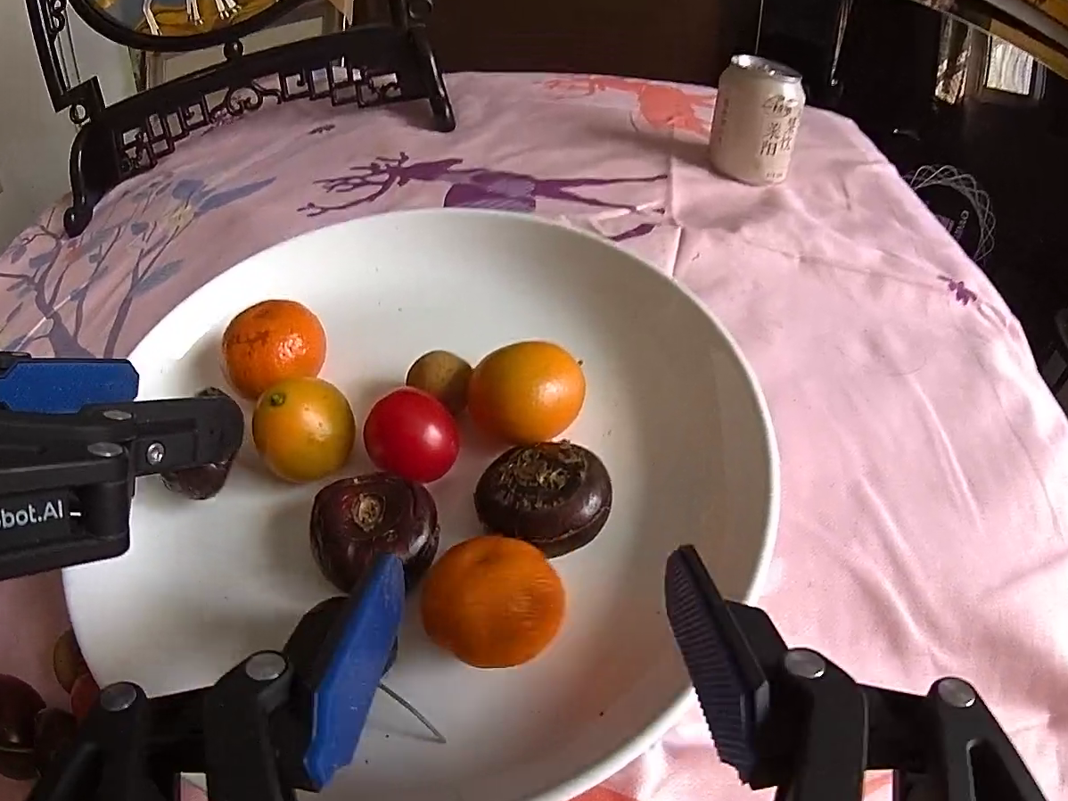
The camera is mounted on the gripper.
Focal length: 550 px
- I'm trying to figure out which is smaller in real life, the drink can @ (760,100) or the red tomato @ (409,434). Which is it?
- the red tomato
- Compared with the red tomato @ (409,434), is the drink can @ (760,100) further right or left in the photo?
- right
- If the white plate @ (216,579) were picked up and set down at the drink can @ (760,100), which way would it have moved across the image: left or right?
- right
- If the robot picked up the drink can @ (760,100) and carried it over to the white plate @ (216,579), would it move up or down in the image?
- down
- Would you say the red tomato @ (409,434) is farther from the viewer than the drink can @ (760,100), or closer to the viewer?
- closer
